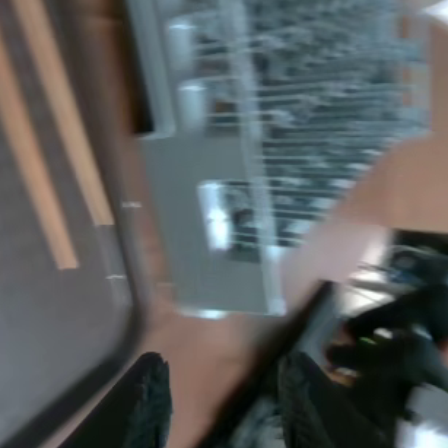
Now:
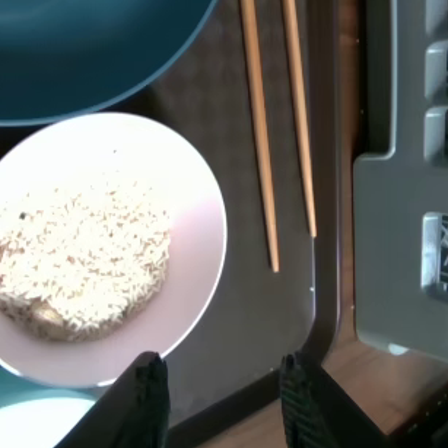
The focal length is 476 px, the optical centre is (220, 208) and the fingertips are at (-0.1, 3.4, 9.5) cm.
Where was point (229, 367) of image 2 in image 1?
[37, 376]
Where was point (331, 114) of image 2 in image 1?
[93, 99]
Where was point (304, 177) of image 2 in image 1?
[74, 167]
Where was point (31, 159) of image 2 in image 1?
out of view
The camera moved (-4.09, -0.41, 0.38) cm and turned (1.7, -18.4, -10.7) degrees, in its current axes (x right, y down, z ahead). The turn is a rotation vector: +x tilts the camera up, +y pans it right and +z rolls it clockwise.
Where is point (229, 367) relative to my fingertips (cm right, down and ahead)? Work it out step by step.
In image 1: (37, 376)
Lens distortion: small
With the camera's turn undone = (37, 376) rotated by (-1.7, 18.4, 10.7) degrees = (170, 358)
Shift in x = 170 - 229 = -59 px
Pixels from centre = 170 - 220 = -50 px
Depth = (focal length · move right - pixels from centre · move ahead) / shift = (476 · (-4.09) - (-50) · 0.38) / (-59) = (-1946.84 - (-19)) / (-59) = -1927.84 / (-59) = 32.7 cm
Right of the camera = (x - centre x) · depth / focal length = (229 - 220) · 32.7 / 476 = 0.6 cm
Down from the camera = (y - centre y) · depth / focal length = (367 - 208) · 32.7 / 476 = 10.9 cm
From the fingertips = (right, down, depth) - fingertips = (0.6, 10.9, 32.7) - (-0.1, 3.4, 9.5) = (0.7, 7.5, 23.2) cm
Between the fingers? no
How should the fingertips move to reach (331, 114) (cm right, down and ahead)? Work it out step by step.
In image 1: (93, 99)
Lens distortion: small
With the camera's turn undone = (93, 99) rotated by (-1.7, 18.4, 10.7) degrees = (269, 109)
Shift in x = 269 - 331 = -62 px
Pixels from centre = 269 - 220 = 49 px
Depth = (focal length · move right - pixels from centre · move ahead) / shift = (476 · (-4.09) - 49 · 0.38) / (-62) = (-1946.84 - 18.62) / (-62) = -1965.46 / (-62) = 31.7 cm
Right of the camera = (x - centre x) · depth / focal length = (331 - 220) · 31.7 / 476 = 7.4 cm
Down from the camera = (y - centre y) · depth / focal length = (114 - 208) · 31.7 / 476 = -6.3 cm
From the fingertips = (right, down, depth) - fingertips = (7.4, -6.3, 31.7) - (-0.1, 3.4, 9.5) = (7.5, -9.7, 22.2) cm
Between the fingers? no
